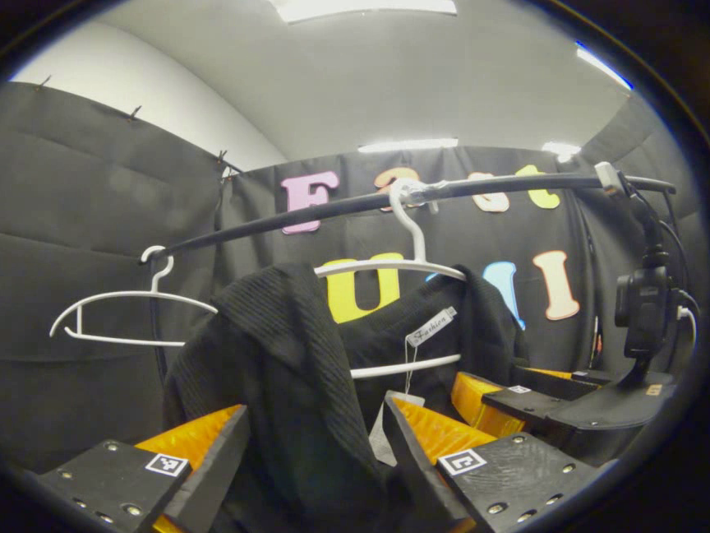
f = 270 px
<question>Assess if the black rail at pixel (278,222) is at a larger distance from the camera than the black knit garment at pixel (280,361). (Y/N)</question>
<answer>Y</answer>
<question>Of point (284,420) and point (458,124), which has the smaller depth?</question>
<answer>Point (284,420) sits closer.</answer>
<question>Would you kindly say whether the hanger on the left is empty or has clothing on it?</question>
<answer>It is empty</answer>
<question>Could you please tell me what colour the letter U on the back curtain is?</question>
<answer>The letter U is yellow.</answer>
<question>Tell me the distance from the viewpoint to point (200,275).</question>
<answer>Roughly 1.131 m from the viewpoint.</answer>
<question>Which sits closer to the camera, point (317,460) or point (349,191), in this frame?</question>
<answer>Closer: point (317,460)</answer>
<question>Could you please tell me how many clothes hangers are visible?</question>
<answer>Two hangers</answer>
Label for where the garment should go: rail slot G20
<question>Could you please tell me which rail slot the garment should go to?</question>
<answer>The garment should go to rail slot G20.</answer>
